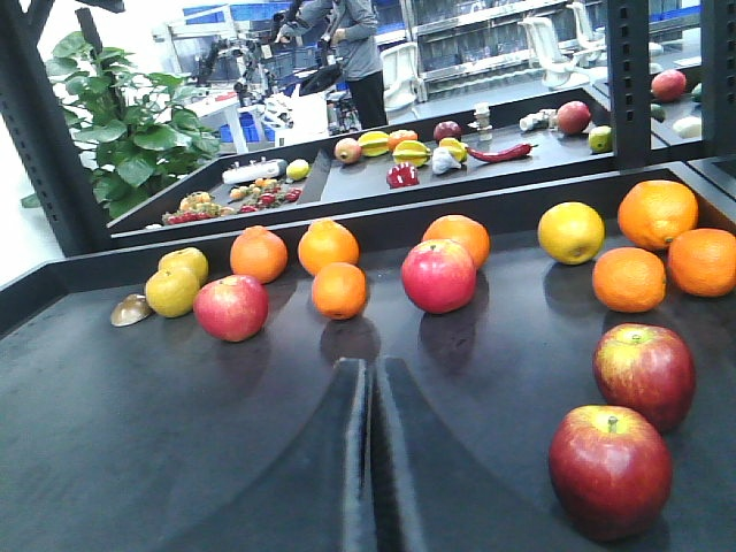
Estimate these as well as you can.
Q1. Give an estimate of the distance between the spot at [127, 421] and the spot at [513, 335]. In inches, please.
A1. ~17.8 in

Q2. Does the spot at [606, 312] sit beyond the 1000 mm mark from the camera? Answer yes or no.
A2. No

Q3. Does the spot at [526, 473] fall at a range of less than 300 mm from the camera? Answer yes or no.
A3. No

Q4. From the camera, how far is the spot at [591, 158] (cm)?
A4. ~98.0 cm

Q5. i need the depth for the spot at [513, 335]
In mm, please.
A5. ~650 mm

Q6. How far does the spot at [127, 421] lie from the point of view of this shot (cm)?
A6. ~65.8 cm

